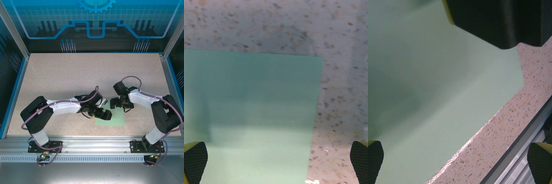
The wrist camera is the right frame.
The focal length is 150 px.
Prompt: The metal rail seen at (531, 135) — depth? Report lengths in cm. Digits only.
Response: 23.2

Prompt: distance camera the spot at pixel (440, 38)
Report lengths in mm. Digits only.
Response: 117

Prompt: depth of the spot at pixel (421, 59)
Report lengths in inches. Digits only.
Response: 4.4

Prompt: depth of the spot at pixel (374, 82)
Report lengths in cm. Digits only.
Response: 9.5

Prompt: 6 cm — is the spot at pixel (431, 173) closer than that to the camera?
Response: nope

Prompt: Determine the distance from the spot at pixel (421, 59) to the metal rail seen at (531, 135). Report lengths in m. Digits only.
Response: 0.203

